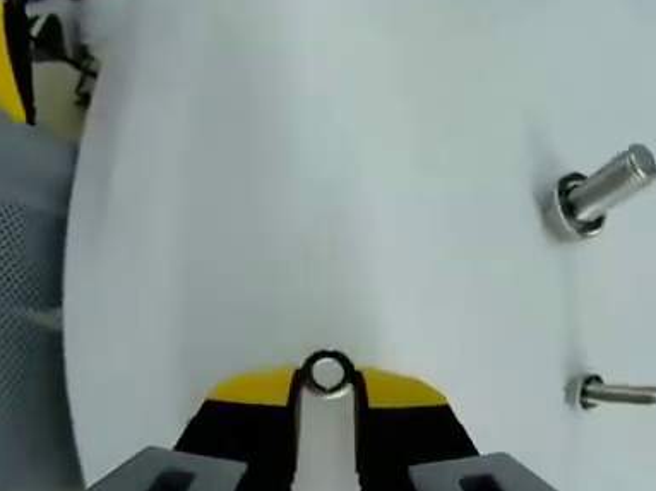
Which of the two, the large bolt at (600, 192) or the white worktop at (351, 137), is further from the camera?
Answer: That's the white worktop.
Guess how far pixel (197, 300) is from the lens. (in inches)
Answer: Its depth is about 6.1 in.
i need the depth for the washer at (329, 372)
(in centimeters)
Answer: Looks like 13.3 cm.
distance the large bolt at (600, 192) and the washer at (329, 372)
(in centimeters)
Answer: That's roughly 13.8 cm.
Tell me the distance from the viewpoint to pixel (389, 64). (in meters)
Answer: The camera is 0.189 m from pixel (389, 64).
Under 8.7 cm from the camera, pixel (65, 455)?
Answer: No.
